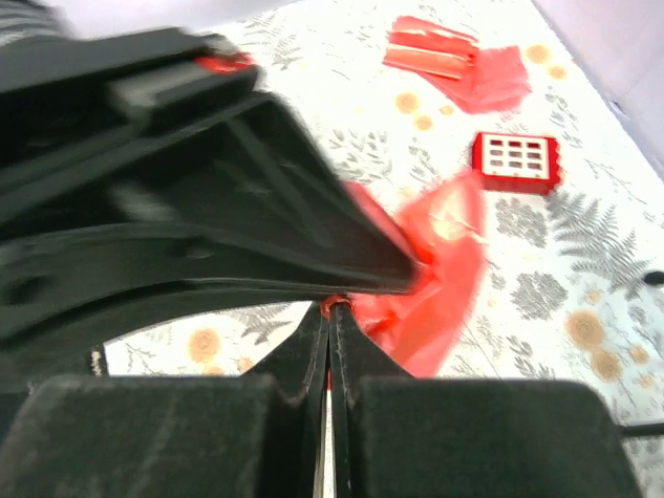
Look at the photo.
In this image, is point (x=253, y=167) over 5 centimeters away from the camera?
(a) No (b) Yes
b
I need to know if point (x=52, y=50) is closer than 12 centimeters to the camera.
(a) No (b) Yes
b
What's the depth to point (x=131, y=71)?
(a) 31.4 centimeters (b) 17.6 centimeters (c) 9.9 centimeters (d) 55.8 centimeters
c
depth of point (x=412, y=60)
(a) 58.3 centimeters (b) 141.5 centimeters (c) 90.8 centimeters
a
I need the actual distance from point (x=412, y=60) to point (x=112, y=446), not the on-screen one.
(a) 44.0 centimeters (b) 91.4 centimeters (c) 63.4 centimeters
c
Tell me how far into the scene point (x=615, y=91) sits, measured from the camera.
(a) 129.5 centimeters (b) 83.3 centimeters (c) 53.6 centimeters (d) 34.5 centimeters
c
